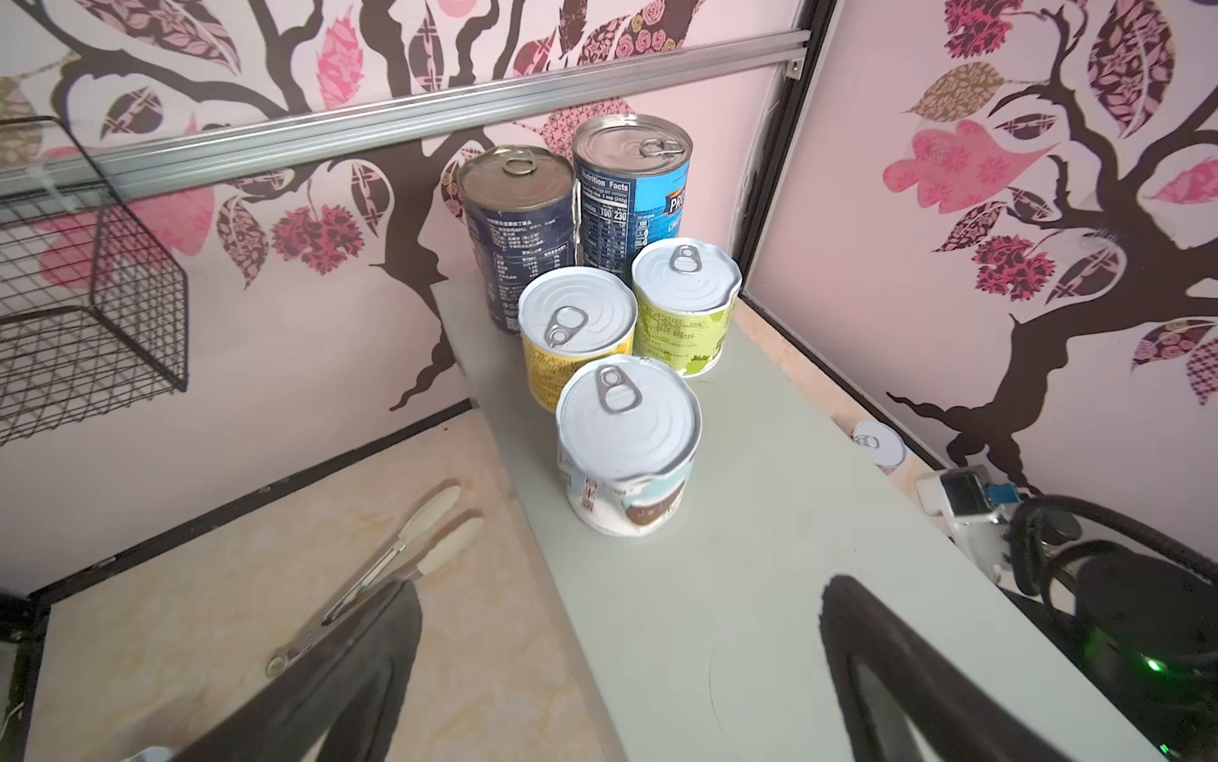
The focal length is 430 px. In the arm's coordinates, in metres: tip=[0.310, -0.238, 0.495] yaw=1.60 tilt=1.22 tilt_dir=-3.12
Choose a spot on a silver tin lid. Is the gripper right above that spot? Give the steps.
Silver tin lid: at (628, 144)
Spot straight below the gripper: (604, 702)
Offset right in the image ≈ 0.011 m
Offset up in the image ≈ 0.285 m
Image right, in the arm's axes = (cos(yaw), sin(yaw)) = (cos(1.60), sin(1.60)) = (-0.029, 1.000)
Image up, in the arm's axes = (-sin(yaw), cos(yaw)) = (-1.000, -0.029)
Move = offset right × image right + offset up × image up = 0.011 × (-0.029, 1.000) + 0.285 × (-1.000, -0.029) = (-0.285, 0.003) m
New position = tip + move = (0.310, -0.238) + (-0.285, 0.003) = (0.025, -0.235) m
Distance to move = √((-0.285)² + 0.003²) = 0.285 m
Lined up (within 0.02 m)? 0.285 ≥ 0.02, so no
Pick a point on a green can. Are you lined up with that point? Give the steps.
Green can: at (687, 279)
Spot straight below the gripper: (604, 702)
Offset right in the image ≈ 0.053 m
Offset up in the image ≈ 0.210 m
Image right, in the arm's axes = (cos(yaw), sin(yaw)) = (cos(1.60), sin(1.60)) = (-0.029, 1.000)
Image up, in the arm's axes = (-sin(yaw), cos(yaw)) = (-1.000, -0.029)
Move = offset right × image right + offset up × image up = 0.053 × (-0.029, 1.000) + 0.210 × (-1.000, -0.029) = (-0.212, 0.047) m
New position = tip + move = (0.310, -0.238) + (-0.212, 0.047) = (0.098, -0.191) m
Distance to move = √((-0.212)² + 0.047²) = 0.217 m
Lined up (within 0.02 m)? 0.217 ≥ 0.02, so no
